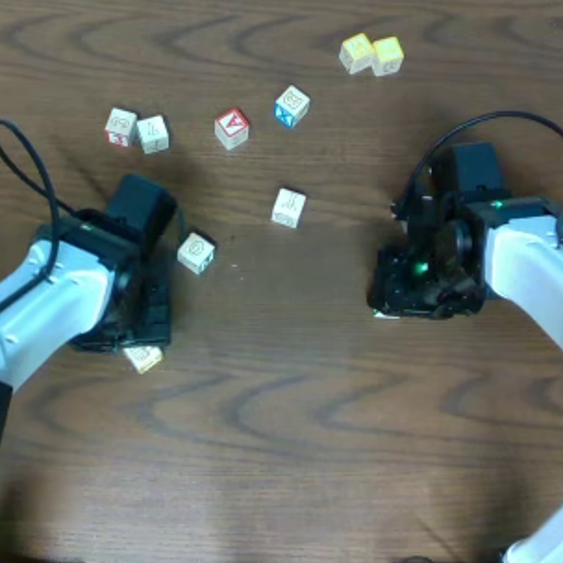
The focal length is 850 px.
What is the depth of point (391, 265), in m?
0.836
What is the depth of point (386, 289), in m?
0.828
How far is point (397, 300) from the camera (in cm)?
82.8
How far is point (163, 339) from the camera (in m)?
0.810
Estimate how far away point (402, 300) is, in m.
0.830
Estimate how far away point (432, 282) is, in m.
0.796
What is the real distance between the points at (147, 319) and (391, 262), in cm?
24.8
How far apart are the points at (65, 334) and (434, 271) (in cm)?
37.3
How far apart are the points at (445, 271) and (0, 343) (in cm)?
43.8
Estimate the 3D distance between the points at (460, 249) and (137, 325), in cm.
30.2
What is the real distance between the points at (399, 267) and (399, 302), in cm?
3.6
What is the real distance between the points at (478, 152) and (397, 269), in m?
0.146
